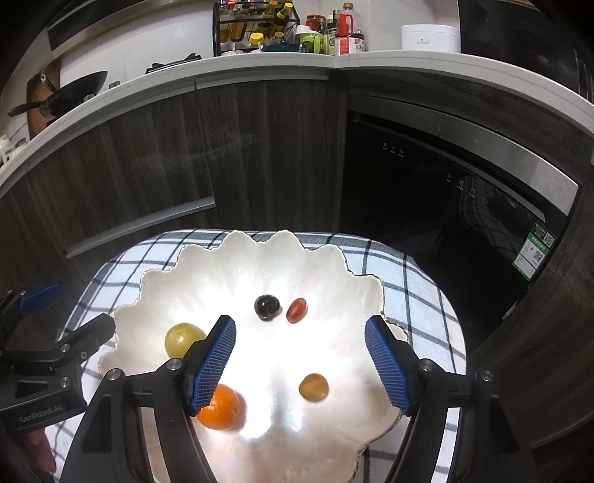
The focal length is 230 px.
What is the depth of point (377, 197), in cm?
57.5
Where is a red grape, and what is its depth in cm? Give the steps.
Location: (297, 310)
Endpoints: (287, 320), (306, 301)
Apparent size = sqrt((306 - 287)**2 + (320 - 301)**2) = 27 px
Real size ~ 3.0 cm
Distance = focal length * real size / apparent size = 230 * 3.0 / 27 = 25.6 cm
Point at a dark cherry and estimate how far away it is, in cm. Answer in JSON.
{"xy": [266, 306], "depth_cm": 24.6}
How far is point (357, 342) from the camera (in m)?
0.20
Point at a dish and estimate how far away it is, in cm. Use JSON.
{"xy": [327, 260], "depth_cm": 25.2}
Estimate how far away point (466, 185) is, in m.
0.31
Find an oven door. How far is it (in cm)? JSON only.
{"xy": [445, 193], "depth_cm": 36.2}
